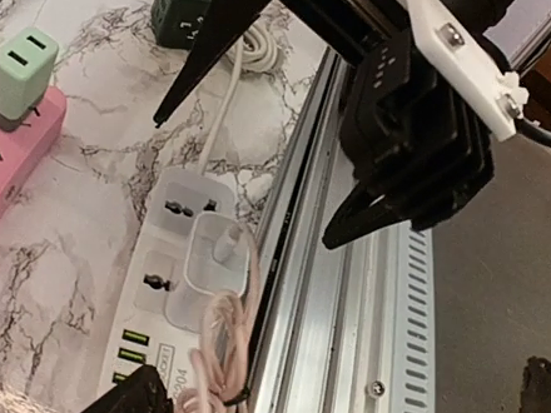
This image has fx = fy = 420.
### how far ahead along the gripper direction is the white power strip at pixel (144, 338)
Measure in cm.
6.1 centimeters

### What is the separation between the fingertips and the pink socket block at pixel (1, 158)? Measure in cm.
21.3 centimeters

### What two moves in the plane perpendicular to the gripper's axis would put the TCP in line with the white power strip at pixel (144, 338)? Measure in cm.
9.1 centimeters to the left, 5.3 centimeters down

